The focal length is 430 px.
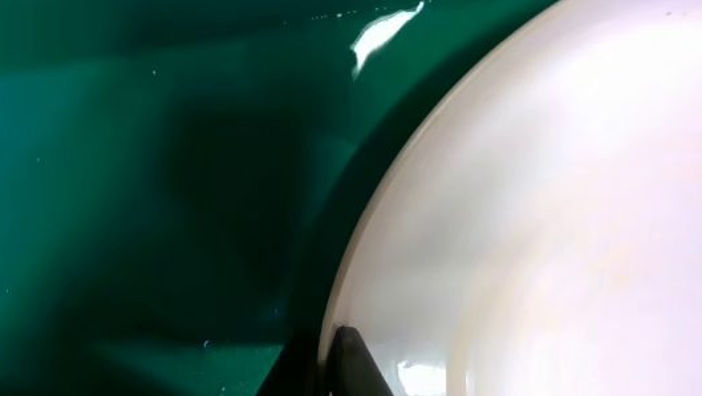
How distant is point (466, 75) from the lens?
3.57 inches

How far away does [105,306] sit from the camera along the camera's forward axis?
9.4cm

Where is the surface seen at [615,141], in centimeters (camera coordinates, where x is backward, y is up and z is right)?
(-9.5, 1.2, 5.6)

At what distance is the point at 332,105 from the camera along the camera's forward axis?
0.092 m

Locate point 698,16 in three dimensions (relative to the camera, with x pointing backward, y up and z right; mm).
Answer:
(-91, 37, 71)

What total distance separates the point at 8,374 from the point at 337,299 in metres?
0.079

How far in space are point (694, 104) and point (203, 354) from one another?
0.401 feet

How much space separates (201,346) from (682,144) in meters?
0.117

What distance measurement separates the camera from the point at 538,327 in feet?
0.337

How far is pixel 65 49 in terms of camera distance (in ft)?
0.265

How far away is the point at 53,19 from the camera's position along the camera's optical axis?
0.075 meters

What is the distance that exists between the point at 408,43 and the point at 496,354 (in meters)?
0.073

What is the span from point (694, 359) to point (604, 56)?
0.264ft

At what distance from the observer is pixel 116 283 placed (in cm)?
9.4

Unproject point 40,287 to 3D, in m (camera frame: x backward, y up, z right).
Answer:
(-0.092, -0.020, -0.070)

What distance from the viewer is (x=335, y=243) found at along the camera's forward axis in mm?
97

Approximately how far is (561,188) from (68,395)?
12.3 cm

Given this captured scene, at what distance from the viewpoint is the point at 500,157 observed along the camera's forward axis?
3.63 inches
